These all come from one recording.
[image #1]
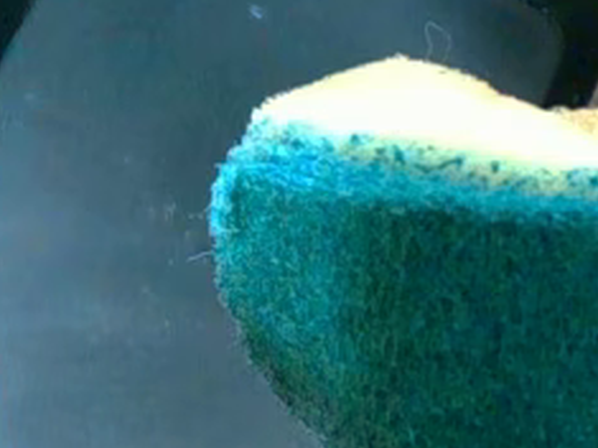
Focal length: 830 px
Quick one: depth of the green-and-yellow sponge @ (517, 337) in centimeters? 6.0 centimetres.
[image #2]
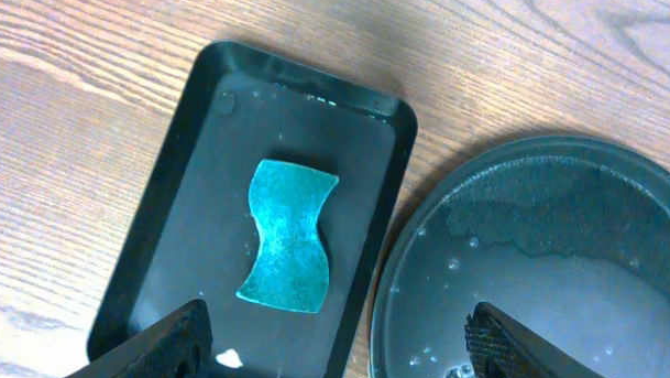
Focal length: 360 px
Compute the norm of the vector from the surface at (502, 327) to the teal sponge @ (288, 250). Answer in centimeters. 21.5 centimetres.
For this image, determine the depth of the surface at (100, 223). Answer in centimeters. 30.3 centimetres.
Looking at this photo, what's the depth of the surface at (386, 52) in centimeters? 34.0 centimetres.
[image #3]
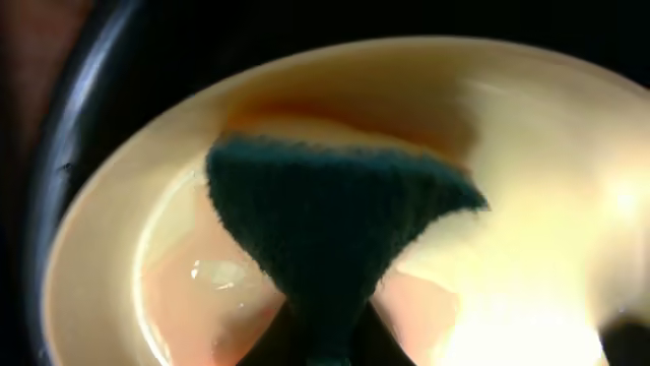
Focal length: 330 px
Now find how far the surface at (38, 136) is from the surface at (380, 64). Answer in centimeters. 8.4 centimetres.
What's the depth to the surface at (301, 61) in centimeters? 7.2 centimetres.
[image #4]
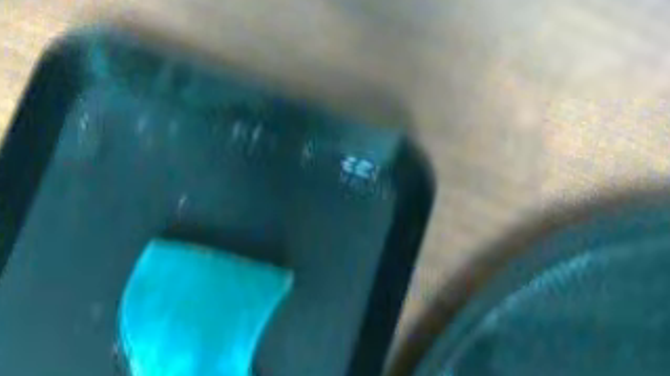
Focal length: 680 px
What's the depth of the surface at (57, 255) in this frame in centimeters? 31.2 centimetres.
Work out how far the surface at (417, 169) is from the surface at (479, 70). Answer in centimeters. 8.6 centimetres.
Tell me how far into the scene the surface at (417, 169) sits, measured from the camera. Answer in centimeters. 31.8 centimetres.
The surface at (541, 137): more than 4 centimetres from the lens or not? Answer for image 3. Yes.
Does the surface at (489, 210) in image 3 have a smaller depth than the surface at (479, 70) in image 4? Yes.
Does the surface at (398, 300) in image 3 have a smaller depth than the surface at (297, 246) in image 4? Yes.
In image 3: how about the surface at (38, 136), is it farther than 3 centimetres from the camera Yes.
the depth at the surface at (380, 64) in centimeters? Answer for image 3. 7.3 centimetres.
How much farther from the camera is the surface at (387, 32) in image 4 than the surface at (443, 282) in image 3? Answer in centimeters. 26.3 centimetres.
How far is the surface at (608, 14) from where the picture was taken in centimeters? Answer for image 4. 39.3 centimetres.
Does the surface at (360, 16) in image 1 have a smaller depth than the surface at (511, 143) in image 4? Yes.
